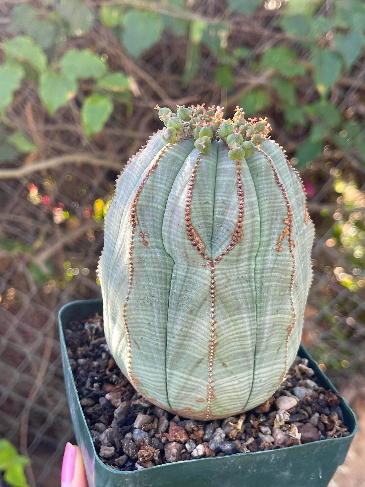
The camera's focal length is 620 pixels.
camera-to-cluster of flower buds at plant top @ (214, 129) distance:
19.6 centimeters
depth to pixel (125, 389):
23.6 centimeters
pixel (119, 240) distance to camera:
19.8 centimeters
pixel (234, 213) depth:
18.3 centimeters
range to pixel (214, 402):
20.4 centimeters
